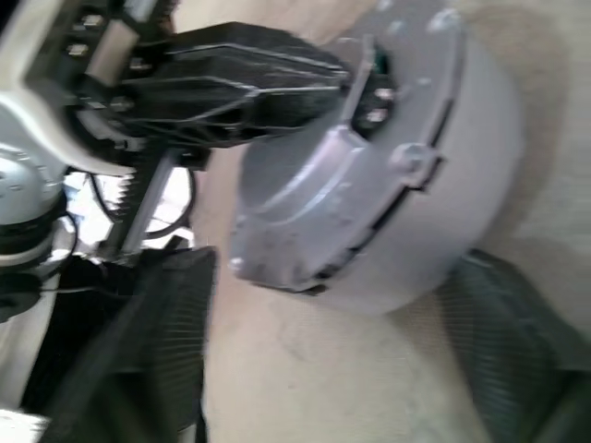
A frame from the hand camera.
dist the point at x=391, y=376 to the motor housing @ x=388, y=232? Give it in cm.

4.8 cm

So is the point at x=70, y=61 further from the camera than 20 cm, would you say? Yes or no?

no

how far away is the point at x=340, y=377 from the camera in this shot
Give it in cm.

11.0 cm

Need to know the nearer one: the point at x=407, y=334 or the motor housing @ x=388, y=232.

the motor housing @ x=388, y=232

